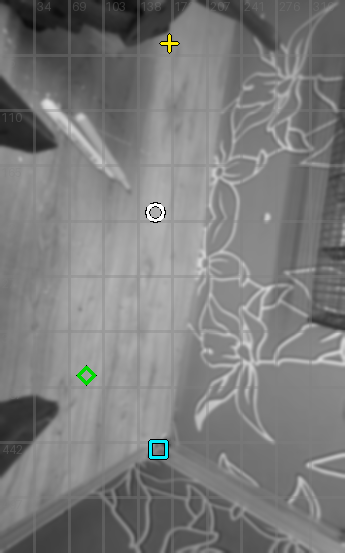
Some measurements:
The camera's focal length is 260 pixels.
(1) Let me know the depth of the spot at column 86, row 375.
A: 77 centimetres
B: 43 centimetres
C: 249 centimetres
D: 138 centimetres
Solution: B
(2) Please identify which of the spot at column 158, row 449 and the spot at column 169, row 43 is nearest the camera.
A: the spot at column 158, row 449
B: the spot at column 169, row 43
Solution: B
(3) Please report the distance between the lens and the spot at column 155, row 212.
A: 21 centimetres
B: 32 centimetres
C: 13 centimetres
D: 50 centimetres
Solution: D
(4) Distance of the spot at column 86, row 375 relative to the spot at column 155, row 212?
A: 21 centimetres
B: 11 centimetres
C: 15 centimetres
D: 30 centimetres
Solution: D
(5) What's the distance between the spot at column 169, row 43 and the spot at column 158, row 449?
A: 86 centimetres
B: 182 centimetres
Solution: A
